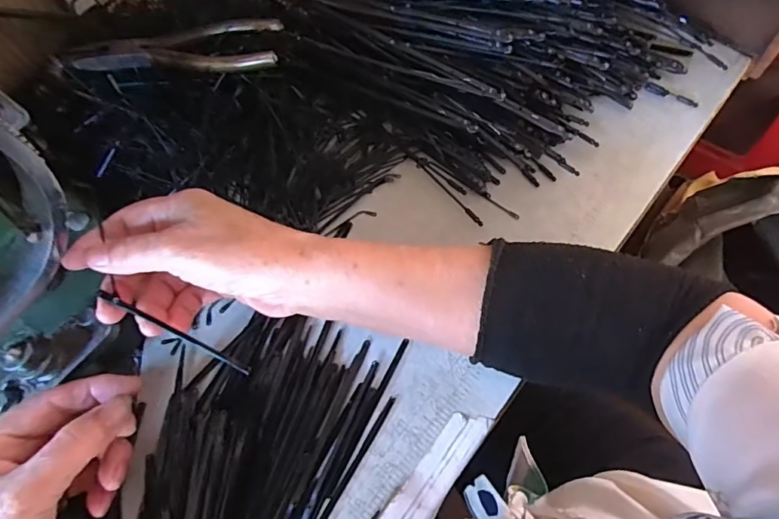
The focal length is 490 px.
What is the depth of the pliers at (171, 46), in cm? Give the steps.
Edges: (59, 57), (278, 57)
True size parallel to the image plane ≈ 16.2 cm
Size in pixels = 278 - 59 = 219 px
Depth = focal length · true size / size in pixels = 490 · 16.2 / 219 = 36.2 cm
